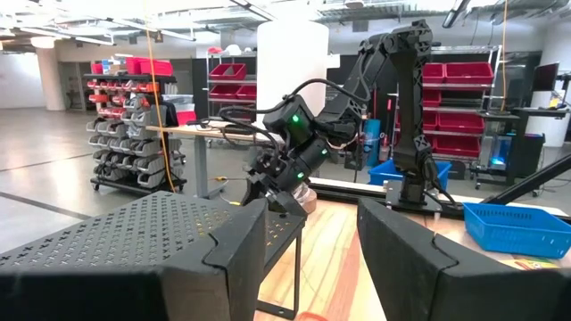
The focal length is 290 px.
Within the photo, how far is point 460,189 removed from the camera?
10.498 feet

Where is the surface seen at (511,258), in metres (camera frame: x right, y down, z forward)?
(0.396, 0.169, 0.505)

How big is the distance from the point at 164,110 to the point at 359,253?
7.857 feet

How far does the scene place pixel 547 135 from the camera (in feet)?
11.127

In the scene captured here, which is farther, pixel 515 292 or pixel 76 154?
pixel 76 154

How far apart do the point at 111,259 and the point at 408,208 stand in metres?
0.617

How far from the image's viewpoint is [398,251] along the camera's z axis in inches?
2.93

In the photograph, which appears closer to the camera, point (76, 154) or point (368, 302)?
point (368, 302)

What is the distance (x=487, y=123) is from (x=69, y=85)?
22.780 ft

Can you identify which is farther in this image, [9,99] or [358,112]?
[9,99]

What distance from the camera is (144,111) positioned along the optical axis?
2.598 metres

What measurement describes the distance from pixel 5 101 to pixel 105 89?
3752mm

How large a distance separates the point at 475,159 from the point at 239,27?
14.016 ft

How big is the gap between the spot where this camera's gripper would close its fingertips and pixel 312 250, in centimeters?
43.7

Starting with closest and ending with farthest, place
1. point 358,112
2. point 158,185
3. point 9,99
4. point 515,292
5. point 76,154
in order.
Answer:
point 515,292 → point 358,112 → point 158,185 → point 76,154 → point 9,99

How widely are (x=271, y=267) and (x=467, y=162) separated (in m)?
3.997

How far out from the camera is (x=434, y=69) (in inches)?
145.67

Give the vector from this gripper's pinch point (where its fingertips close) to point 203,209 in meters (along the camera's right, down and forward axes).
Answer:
(-0.112, 0.038, 0.241)

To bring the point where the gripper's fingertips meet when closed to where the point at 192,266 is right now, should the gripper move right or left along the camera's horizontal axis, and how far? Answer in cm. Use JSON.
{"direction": "left", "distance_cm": 3.0}

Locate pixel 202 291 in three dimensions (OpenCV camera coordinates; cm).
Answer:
(-1.4, 2.1, 4.7)

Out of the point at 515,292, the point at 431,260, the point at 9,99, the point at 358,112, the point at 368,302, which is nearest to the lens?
the point at 515,292

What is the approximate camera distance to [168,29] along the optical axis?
5199mm

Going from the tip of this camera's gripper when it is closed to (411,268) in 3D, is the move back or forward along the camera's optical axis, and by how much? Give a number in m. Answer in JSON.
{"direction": "back", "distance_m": 0.041}

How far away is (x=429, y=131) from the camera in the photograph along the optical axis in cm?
368.0

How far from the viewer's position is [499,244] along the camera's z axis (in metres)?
0.515

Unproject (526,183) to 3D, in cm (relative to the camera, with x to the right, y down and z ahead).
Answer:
(50.8, 4.3, 60.7)

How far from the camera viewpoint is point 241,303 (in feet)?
0.229
